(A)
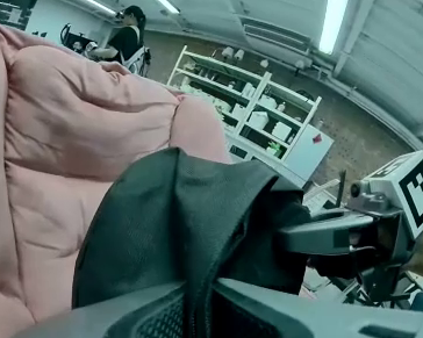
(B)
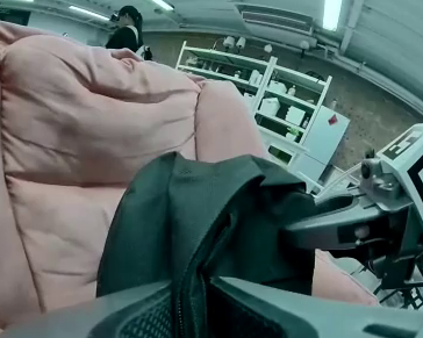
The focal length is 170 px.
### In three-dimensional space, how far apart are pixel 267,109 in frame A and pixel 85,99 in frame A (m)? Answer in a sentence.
The distance is about 3.36 m.

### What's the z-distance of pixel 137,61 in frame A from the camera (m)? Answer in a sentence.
Its depth is about 1.65 m.

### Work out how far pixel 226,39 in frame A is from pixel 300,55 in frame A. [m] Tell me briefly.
About 1.70 m.

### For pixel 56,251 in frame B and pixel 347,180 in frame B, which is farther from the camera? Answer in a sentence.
Pixel 347,180 in frame B sits farther back.

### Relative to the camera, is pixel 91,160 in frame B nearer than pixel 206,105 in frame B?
Yes.

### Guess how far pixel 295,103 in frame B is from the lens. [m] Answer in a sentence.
That's 2.92 m.

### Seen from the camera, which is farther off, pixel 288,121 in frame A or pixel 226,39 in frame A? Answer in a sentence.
I think pixel 226,39 in frame A.

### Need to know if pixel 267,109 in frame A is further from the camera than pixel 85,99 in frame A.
Yes.

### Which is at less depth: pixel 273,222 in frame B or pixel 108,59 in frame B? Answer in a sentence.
Pixel 273,222 in frame B is closer to the camera.

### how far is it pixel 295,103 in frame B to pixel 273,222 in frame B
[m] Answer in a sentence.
I get 3.33 m.

